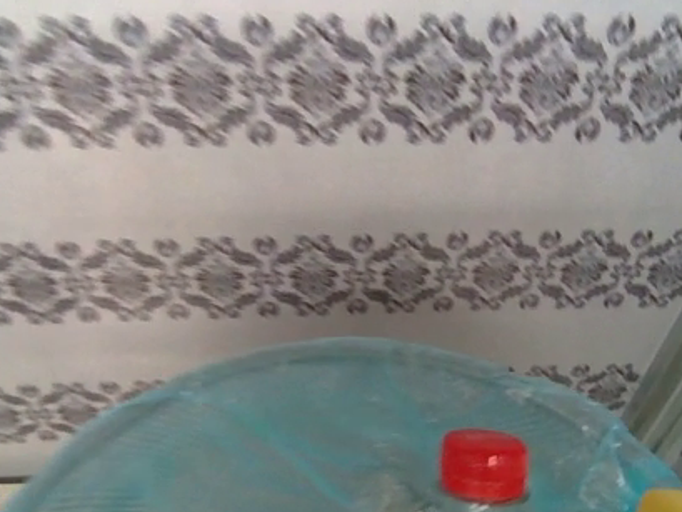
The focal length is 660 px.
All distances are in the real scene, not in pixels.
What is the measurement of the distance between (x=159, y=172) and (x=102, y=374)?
0.183 metres

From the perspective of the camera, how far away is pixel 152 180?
363mm

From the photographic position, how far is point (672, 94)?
0.359 meters

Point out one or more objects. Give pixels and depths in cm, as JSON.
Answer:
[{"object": "red-capped bottle", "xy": [484, 466], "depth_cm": 21.9}, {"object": "bin", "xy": [159, 487], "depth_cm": 26.2}]

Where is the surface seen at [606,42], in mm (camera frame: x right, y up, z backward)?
(132, 107, -336)

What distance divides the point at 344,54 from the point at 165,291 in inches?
7.53

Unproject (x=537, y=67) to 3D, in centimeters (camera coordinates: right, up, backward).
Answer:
(10.0, 9.6, -34.2)

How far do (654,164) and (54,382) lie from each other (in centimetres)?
42.3

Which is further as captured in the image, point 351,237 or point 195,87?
point 351,237

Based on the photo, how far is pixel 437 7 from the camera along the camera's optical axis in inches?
12.48

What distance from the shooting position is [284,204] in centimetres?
38.4

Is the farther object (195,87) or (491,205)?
(491,205)

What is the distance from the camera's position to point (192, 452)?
263 millimetres

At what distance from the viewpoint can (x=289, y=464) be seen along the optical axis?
0.293 metres

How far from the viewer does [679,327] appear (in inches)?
18.77

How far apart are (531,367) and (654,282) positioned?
0.108 m

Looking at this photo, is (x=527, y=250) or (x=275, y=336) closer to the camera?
(x=527, y=250)

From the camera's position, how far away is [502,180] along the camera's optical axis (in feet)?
1.266
